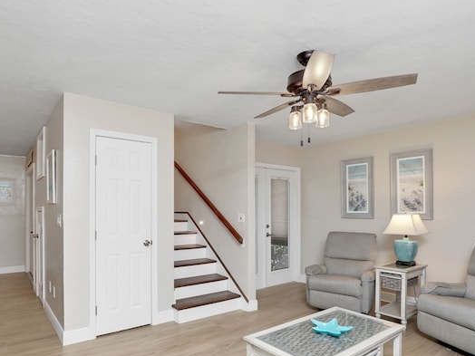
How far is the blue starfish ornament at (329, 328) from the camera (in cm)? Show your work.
Edges: (310, 320), (352, 329)
Real size ≈ 29.5 cm
Size in the image = √((352 - 310)² + (329 - 320)²) = 43 px
Focal length ≈ 310 px
Distance from the camera = focal length × real size / size in the image = 310 × 29.5 / 43 = 212.7 cm
